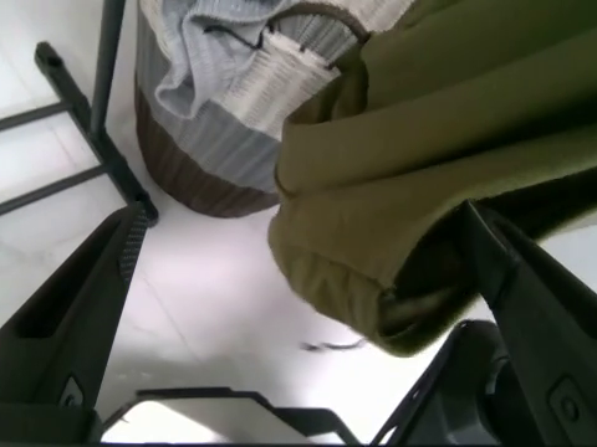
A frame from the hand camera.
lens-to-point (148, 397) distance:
18.0 in.
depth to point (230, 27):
14.8 in.
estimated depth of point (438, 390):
15.1 in.
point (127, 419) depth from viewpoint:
17.3 in.
